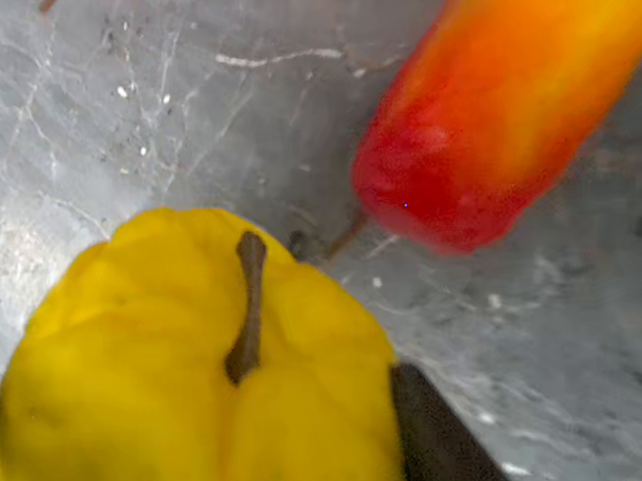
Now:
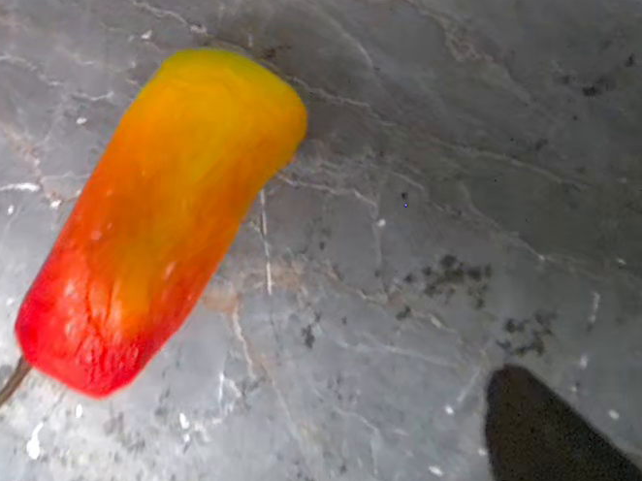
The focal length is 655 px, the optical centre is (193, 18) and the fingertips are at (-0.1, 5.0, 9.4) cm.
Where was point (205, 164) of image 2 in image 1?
[604, 17]
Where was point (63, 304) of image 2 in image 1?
[431, 151]
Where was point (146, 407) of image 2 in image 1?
[453, 285]
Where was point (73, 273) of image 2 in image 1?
[444, 120]
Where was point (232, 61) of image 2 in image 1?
out of view
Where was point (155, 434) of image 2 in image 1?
[462, 313]
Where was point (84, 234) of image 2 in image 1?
[456, 83]
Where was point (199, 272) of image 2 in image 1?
[580, 132]
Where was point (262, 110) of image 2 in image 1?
out of view
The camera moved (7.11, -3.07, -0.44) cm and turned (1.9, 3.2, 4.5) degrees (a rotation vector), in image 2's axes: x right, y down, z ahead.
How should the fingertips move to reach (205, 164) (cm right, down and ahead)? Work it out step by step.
Match in image 1: (604, 17)
Lens distortion: small
Corrected for the turn = (604, 17) rotated by (-1.9, -3.2, -4.5) degrees = (554, 9)
Disparity in x = 554 - 205 = 349 px
Pixels from centre = 554 - 193 = 361 px
Depth = (focal length × move right - pixels from centre × move ahead) / disparity = (655 × 7.11 - 361 × (-0.44)) / 349 = (4657.05 - (-158.84)) / 349 = 4815.89 / 349 = 13.8 cm
Right of the camera ≈ 0.3 cm
Down from the camera ≈ 2.9 cm
From the fingertips = (right, down, depth) - fingertips = (0.3, 2.9, 13.8) - (-0.1, 5.0, 9.4) = (0.4, -2.1, 4.4) cm
Between the fingers? no
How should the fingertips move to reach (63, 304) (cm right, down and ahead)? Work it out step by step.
Match in image 1: (431, 151)
Lens distortion: small
Corrected for the turn = (431, 151) rotated by (-1.9, -3.2, -4.5) degrees = (402, 154)
Disparity in x = 402 - 63 = 339 px
Pixels from centre = 402 - 193 = 209 px
Depth = (focal length × move right - pixels from centre × move ahead) / disparity = (655 × 7.11 - 209 × (-0.44)) / 339 = (4657.05 - (-91.96)) / 339 = 4749.01 / 339 = 14.0 cm
Right of the camera ≈ -2.8 cm
Down from the camera ≈ 5.7 cm
From the fingertips = (right, down, depth) - fingertips = (-2.8, 5.7, 14.0) - (-0.1, 5.0, 9.4) = (-2.7, 0.7, 4.6) cm
Between the fingers? no
